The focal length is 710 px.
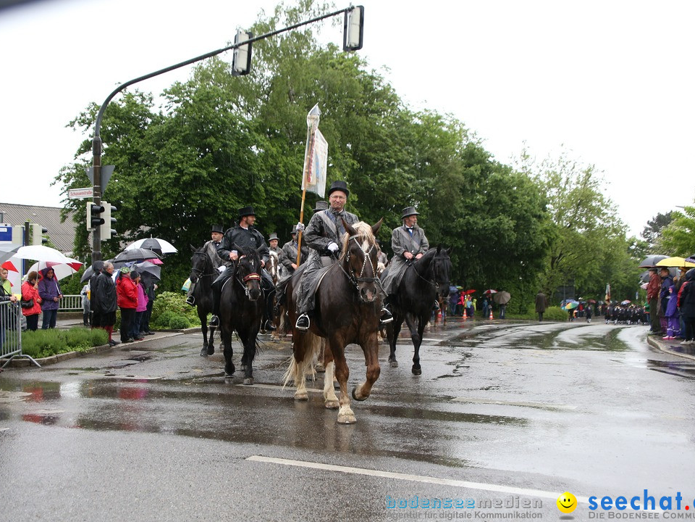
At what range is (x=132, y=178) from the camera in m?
32.2

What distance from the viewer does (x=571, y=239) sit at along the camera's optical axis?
62.6 meters

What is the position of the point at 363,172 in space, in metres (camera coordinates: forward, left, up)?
(43.28, -0.95, 5.38)

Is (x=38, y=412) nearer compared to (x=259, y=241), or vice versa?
(x=38, y=412)

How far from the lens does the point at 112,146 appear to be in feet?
112

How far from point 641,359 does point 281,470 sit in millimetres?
10174

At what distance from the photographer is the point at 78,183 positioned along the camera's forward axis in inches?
1339

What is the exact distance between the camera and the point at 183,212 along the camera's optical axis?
33.7 m

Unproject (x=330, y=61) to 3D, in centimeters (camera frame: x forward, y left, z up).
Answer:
(4130, 100, 1165)

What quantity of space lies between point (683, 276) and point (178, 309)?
48.7 ft

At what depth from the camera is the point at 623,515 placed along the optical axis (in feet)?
15.9

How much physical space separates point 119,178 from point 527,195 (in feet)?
108

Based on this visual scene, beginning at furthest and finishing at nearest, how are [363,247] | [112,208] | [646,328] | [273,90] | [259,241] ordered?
[273,90], [646,328], [112,208], [259,241], [363,247]

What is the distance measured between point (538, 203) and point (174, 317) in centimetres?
3962

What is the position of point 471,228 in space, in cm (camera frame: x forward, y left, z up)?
(5150, -900, 234)

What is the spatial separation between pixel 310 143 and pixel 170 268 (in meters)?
21.7

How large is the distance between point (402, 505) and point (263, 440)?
7.57 feet

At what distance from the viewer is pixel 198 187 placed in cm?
3240

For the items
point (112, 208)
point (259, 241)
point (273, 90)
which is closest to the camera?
point (259, 241)

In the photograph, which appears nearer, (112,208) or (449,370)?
(449,370)

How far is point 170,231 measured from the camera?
113 feet

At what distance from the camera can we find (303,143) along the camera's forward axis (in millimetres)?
39241
